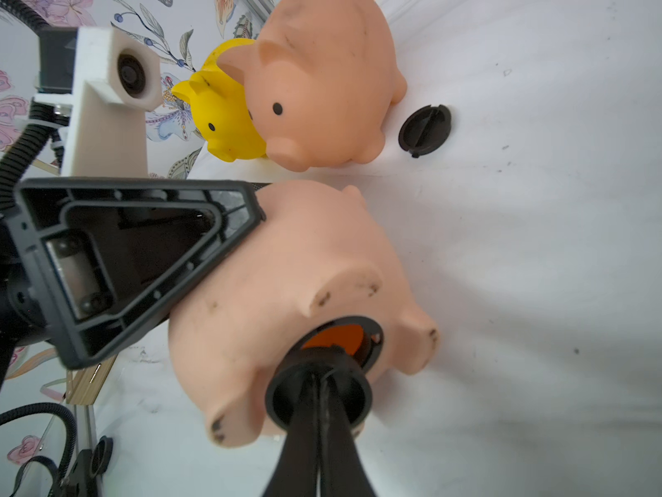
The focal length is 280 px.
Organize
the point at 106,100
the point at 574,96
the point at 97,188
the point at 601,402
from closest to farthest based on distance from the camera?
1. the point at 97,188
2. the point at 601,402
3. the point at 106,100
4. the point at 574,96

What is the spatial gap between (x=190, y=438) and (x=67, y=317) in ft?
0.650

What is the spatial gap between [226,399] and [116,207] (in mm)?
71

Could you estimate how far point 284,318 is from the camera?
0.083 m

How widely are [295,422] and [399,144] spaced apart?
0.565 ft

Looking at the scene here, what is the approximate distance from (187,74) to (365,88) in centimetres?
52.8

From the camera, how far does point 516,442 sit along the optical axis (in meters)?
0.113

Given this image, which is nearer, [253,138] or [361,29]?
[361,29]

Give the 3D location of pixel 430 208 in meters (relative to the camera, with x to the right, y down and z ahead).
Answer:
(0.059, -0.023, 0.170)

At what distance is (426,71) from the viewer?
213 millimetres

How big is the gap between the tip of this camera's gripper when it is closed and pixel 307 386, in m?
0.012

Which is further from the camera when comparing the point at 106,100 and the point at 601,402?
the point at 106,100

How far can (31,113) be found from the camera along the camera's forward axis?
11.9 cm

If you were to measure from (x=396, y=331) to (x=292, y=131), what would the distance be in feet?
0.415

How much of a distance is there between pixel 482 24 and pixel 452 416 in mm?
233

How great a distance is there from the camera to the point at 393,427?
140mm

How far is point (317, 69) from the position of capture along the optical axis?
14.9cm

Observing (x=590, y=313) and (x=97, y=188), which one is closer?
(x=97, y=188)

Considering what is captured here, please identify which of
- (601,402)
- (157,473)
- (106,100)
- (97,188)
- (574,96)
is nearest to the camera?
(97,188)

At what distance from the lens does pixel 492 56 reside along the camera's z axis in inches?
7.19

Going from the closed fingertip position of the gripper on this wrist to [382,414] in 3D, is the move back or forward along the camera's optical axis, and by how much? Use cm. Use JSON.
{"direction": "forward", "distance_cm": 4.8}

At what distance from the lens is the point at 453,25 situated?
0.699 feet

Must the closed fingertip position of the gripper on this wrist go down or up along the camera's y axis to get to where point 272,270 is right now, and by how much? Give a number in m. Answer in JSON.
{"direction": "up", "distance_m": 0.041}

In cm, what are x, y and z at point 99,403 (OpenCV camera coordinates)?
(-31.2, 19.3, 36.3)

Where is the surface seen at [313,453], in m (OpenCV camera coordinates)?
(-0.004, 0.044, 0.066)

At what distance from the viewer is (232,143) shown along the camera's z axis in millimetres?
272

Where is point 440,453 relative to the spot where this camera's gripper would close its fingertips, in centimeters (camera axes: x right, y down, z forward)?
(5.1, 3.5, 2.9)
